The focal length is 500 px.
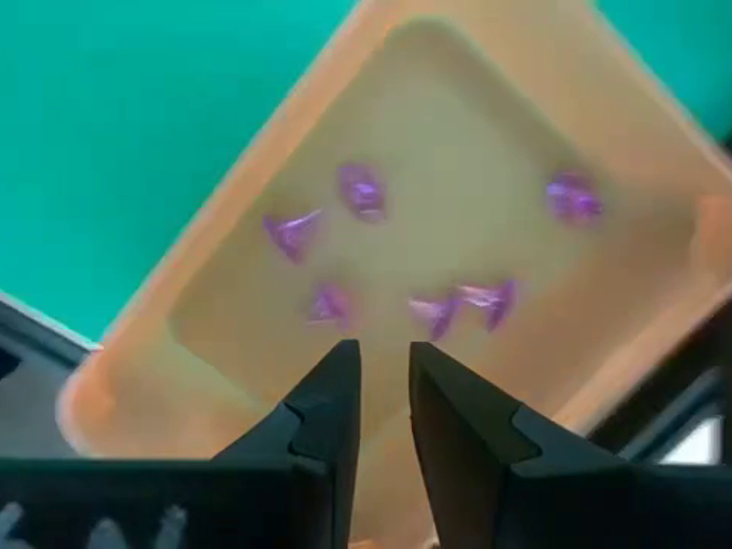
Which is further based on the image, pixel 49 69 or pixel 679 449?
pixel 679 449

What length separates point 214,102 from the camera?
17.9 centimetres

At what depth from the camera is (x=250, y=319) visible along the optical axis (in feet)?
0.670

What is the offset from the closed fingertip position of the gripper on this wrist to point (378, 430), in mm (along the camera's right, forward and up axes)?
(1, 113, -51)

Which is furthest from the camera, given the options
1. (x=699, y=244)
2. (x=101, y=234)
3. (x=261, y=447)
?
(x=101, y=234)

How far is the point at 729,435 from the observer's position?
0.135 meters

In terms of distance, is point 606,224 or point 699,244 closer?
point 699,244

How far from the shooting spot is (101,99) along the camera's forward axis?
177 millimetres

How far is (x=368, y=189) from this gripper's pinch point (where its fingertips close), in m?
0.096

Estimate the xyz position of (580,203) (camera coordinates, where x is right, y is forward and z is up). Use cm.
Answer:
(8.1, 19.3, 2.7)

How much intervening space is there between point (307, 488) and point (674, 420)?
0.739 feet

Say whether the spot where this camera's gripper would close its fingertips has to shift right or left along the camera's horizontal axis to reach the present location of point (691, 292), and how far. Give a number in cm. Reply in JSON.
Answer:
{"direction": "right", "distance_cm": 9.5}

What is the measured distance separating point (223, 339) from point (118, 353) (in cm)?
5.3

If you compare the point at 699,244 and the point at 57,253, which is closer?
the point at 699,244

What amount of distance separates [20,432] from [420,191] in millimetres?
1264

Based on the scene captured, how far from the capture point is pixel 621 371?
0.165 meters

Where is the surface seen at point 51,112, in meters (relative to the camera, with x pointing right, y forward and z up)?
(-0.117, 0.177, 0.061)

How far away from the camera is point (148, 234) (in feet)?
0.633

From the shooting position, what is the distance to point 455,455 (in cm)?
7.4

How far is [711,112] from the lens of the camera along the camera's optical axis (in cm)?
18.9

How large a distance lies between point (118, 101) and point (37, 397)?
3.705 feet

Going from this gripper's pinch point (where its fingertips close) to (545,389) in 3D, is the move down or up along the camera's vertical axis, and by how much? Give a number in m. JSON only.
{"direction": "down", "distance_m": 0.025}

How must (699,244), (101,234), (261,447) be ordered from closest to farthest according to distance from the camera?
1. (261,447)
2. (699,244)
3. (101,234)

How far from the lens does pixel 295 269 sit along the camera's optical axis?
0.198 m

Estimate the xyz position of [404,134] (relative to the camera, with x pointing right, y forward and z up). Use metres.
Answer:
(0.014, 0.184, 0.051)

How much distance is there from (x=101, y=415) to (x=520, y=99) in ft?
0.595
